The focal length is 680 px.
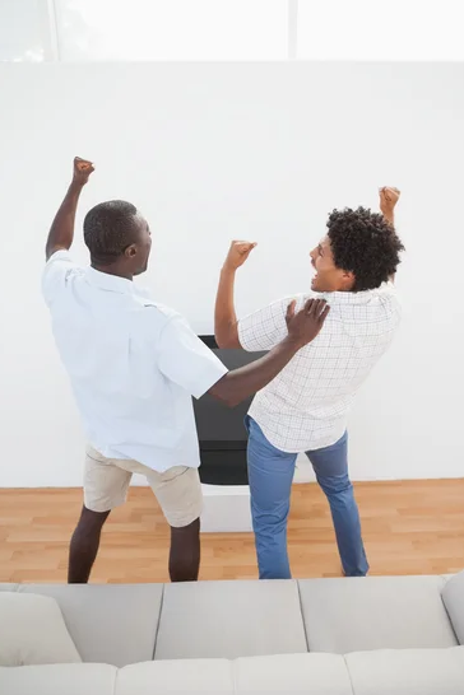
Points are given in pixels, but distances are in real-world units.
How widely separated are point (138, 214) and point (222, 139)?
1.34m

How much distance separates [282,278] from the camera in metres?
3.12

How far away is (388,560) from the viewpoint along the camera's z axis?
8.86 feet

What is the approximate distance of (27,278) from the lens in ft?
10.2

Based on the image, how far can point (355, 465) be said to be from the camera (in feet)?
11.0

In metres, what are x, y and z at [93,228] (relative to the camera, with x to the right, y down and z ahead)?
(-0.34, -0.30, 1.71)

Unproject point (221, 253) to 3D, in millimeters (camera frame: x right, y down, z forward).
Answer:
(-49, -422, 3096)

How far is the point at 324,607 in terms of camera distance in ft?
5.82

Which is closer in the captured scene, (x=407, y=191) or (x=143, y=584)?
(x=143, y=584)

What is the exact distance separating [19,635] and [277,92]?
234 centimetres

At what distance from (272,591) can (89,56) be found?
2.35 metres

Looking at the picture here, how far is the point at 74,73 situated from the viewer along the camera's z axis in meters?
2.86

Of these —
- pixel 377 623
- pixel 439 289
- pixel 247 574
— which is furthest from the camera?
pixel 439 289

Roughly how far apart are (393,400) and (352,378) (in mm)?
1465

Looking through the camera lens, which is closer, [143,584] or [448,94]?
[143,584]

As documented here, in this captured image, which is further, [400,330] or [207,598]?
[400,330]

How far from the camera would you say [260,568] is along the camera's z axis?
2.17m

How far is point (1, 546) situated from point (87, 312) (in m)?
1.55

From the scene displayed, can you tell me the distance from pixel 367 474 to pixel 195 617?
5.89 feet

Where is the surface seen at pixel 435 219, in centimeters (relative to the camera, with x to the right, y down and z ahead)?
(91, -57, 307)

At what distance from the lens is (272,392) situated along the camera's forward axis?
6.60 ft

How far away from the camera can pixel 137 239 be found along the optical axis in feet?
5.71

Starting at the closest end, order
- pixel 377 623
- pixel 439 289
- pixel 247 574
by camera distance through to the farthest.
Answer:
pixel 377 623
pixel 247 574
pixel 439 289
